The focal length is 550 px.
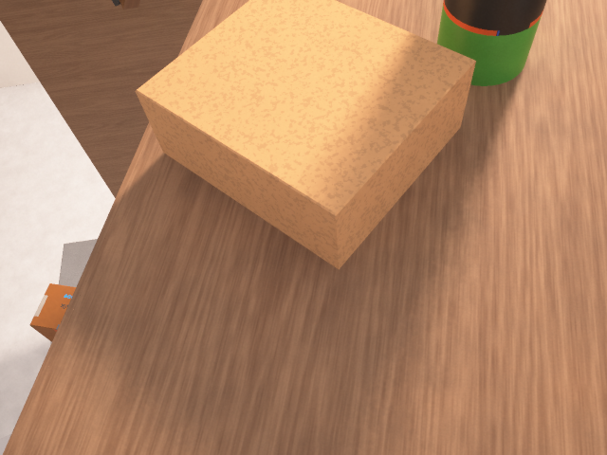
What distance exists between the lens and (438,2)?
408 millimetres

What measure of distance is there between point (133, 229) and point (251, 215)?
0.070m

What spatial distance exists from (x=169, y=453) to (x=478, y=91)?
0.281 m

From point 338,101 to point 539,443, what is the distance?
18.8 cm

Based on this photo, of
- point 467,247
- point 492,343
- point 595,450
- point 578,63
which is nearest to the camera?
point 595,450

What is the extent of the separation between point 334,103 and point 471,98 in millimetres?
116

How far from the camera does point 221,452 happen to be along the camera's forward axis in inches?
9.88

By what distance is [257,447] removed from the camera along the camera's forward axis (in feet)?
0.823

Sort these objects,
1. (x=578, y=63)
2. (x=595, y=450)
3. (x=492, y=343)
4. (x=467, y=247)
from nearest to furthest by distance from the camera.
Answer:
(x=595, y=450), (x=492, y=343), (x=467, y=247), (x=578, y=63)

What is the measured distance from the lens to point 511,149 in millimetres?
330

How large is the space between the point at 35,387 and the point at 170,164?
148 millimetres

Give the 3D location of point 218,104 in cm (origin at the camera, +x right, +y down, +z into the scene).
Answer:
(-4.5, -6.6, 29.4)

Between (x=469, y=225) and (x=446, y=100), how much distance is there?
0.070 meters

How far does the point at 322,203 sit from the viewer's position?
0.833ft

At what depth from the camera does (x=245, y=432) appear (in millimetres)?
255

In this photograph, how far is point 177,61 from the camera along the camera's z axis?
31.5cm

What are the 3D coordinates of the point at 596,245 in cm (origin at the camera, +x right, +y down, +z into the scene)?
(15.6, 0.9, 29.1)

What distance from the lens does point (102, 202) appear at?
6.931 feet

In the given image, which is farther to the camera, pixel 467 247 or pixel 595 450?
pixel 467 247

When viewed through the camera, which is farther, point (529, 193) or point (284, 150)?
point (529, 193)

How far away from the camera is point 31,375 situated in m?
1.762

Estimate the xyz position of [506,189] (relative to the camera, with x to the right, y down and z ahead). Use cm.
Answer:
(11.7, -2.2, 31.5)
